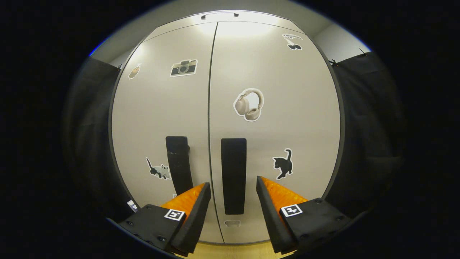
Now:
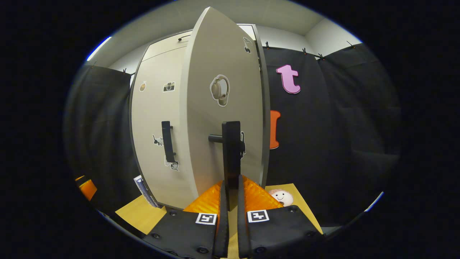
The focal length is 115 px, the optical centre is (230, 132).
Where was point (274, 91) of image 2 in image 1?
hidden
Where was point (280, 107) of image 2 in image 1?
hidden
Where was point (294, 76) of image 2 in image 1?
hidden
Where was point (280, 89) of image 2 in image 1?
hidden
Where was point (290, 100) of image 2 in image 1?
hidden
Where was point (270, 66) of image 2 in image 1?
hidden
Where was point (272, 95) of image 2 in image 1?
hidden
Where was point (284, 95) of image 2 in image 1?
hidden
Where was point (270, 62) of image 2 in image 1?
hidden
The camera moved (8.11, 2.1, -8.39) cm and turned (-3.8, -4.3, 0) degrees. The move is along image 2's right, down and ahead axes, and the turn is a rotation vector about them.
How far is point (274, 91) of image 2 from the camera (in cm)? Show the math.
Same point in image 1: hidden, so can't triangulate
Depth ≈ 77.3 cm
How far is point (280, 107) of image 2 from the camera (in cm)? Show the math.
Same point in image 1: hidden, so can't triangulate
Depth ≈ 78.2 cm
